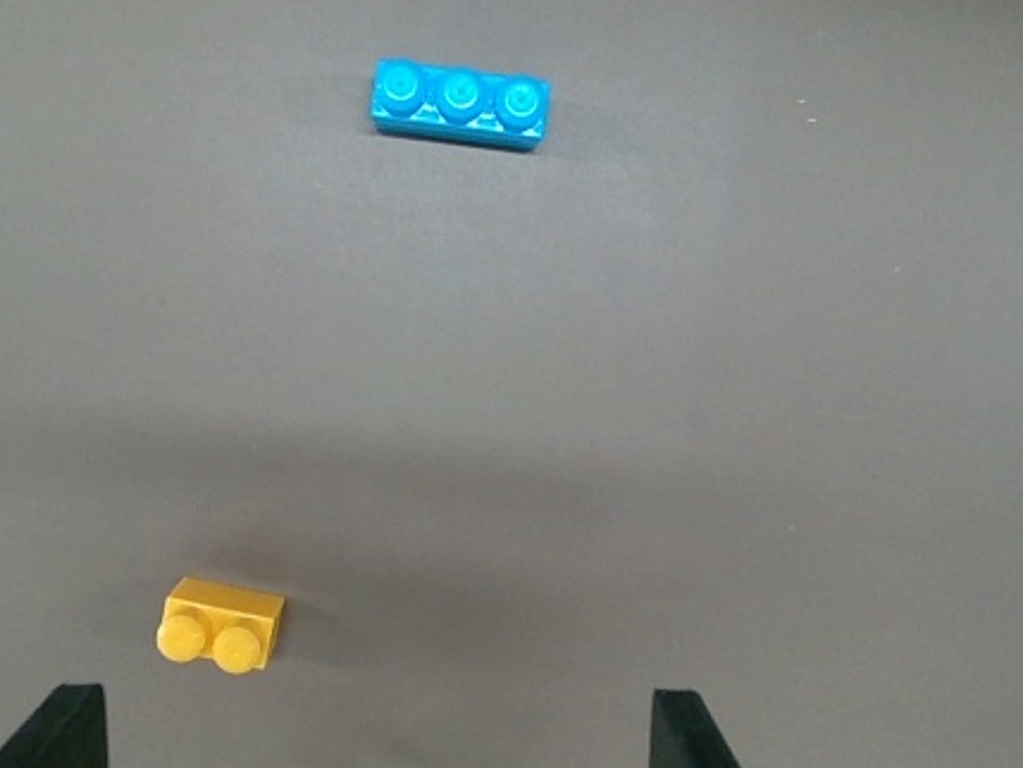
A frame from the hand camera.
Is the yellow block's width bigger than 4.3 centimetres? yes
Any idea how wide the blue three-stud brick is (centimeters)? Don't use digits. four centimetres
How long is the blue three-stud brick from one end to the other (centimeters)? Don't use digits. nine centimetres
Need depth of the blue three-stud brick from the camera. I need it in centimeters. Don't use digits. forty-nine centimetres
